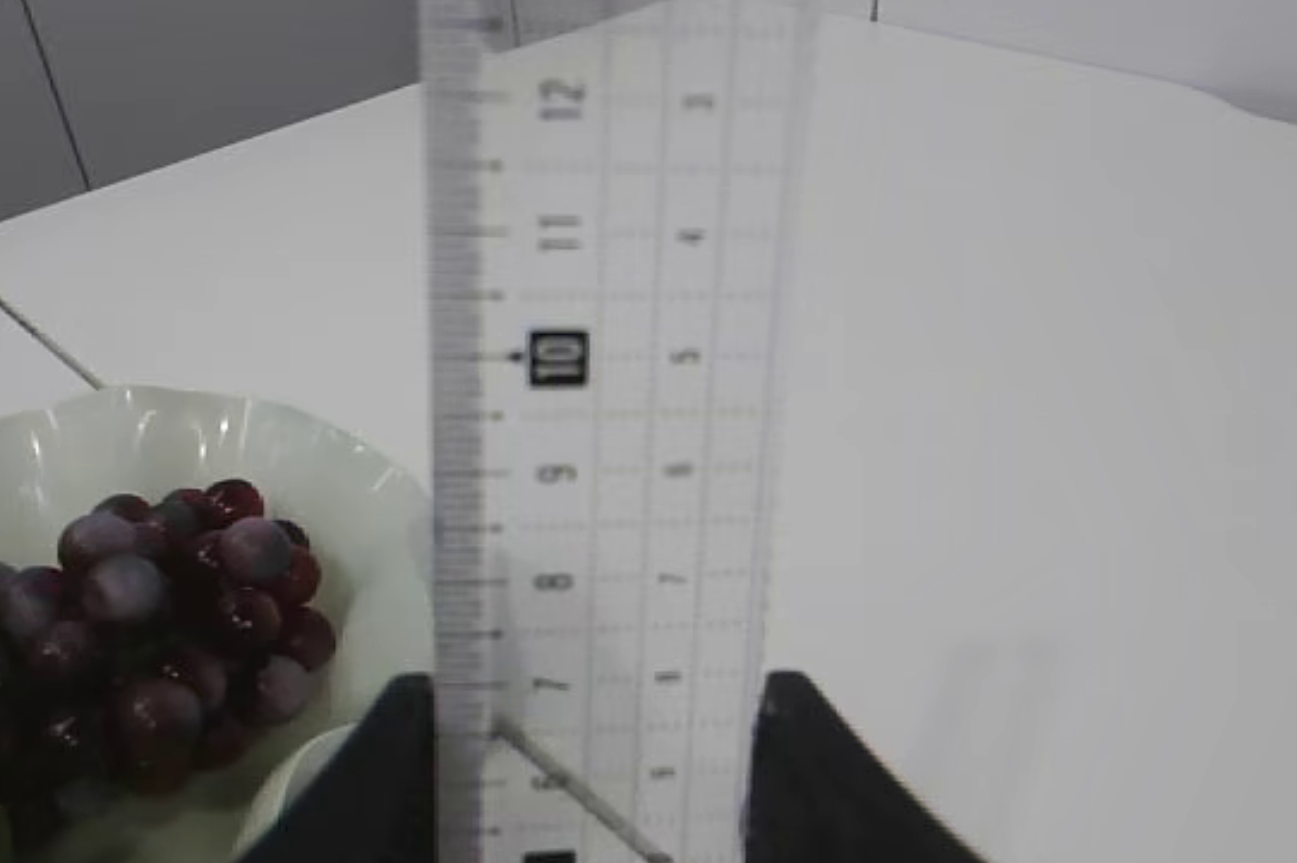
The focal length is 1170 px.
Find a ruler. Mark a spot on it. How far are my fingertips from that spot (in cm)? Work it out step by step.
Where the fingertips would meet: at (590, 707), depth ~ 12.1 cm
Ruler: at (610, 159), depth ~ 9.3 cm
Ahead = object depth - fingertip depth = 9.3 - 12.1 = -2.8 cm
Right of the fingertips ~ 0.2 cm
Down from the fingertips ~ -4.9 cm
Distance = sqrt(ahead**2 + right**2 + down**2) = sqrt((-2.8)**2 + 0.2**2 + (-4.9)**2) = 5.6 cm
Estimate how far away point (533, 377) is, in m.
0.097
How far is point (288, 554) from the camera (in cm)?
32.6
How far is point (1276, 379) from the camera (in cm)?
45.0
